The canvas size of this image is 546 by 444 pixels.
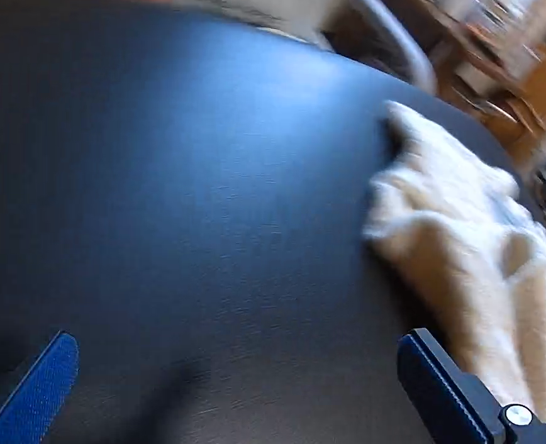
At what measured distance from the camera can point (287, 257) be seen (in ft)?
0.733

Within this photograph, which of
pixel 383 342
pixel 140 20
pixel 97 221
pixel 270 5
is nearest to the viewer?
pixel 97 221

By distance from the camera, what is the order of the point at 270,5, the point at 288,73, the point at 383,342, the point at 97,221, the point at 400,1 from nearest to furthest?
the point at 97,221
the point at 383,342
the point at 288,73
the point at 270,5
the point at 400,1

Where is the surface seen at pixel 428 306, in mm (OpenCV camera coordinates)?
(109, 58, 250)

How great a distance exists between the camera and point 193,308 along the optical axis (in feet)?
0.586

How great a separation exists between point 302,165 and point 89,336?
186 millimetres

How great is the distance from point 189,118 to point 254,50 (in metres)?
0.133

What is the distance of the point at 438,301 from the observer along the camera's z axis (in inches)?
9.37

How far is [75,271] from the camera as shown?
0.159m

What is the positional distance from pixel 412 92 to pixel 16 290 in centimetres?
50.4

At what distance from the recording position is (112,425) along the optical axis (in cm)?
13.2

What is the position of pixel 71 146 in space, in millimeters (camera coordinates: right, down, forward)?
(-111, -42, 190)

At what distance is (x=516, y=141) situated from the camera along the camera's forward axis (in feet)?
5.347

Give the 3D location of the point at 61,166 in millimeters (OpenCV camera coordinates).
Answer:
(-111, -29, 182)

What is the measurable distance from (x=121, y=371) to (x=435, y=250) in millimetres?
199

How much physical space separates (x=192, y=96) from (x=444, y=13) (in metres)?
1.226

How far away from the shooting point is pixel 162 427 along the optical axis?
5.58 inches

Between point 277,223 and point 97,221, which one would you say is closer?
point 97,221

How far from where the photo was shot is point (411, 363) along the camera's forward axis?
0.337 ft

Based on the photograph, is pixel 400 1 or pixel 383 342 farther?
pixel 400 1

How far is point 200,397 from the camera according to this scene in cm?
15.7

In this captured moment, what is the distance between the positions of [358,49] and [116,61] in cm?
114.9

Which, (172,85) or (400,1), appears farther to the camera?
(400,1)
